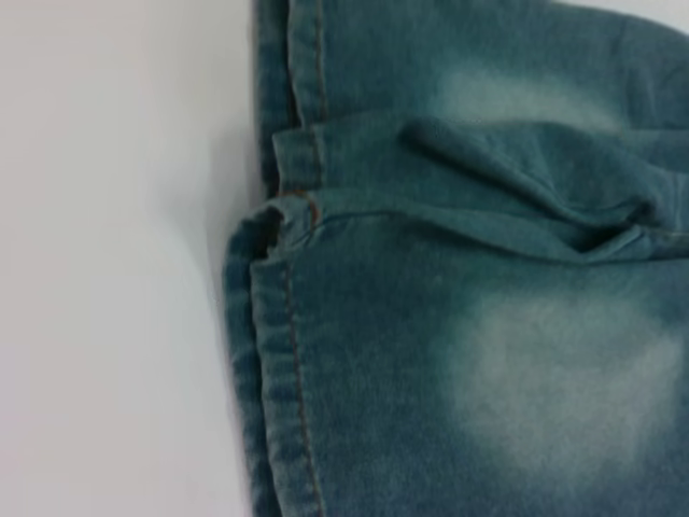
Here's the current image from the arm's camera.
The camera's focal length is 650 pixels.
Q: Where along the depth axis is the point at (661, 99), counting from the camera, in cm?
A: 43.2 centimetres.
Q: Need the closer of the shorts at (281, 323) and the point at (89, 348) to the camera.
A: The point at (89, 348).
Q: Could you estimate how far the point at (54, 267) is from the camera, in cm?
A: 21.2 centimetres.
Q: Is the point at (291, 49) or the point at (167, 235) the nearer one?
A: The point at (167, 235).
